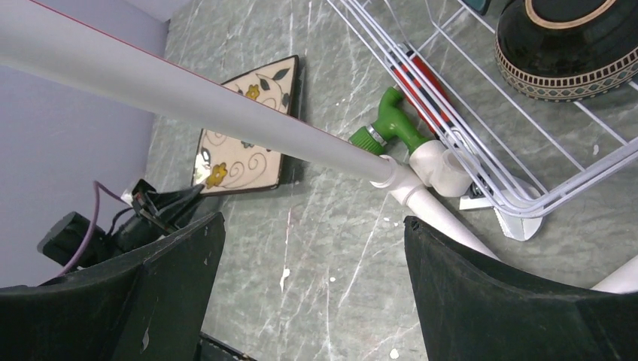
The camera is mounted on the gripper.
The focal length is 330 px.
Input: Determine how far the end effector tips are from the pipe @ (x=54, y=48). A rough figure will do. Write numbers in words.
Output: Five inches
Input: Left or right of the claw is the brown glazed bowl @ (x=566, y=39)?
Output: Right
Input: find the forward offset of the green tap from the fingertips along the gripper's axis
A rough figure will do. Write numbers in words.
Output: Seven inches
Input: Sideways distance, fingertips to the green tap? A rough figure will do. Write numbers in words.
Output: Right: three inches
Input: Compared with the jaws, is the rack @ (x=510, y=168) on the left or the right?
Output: Right
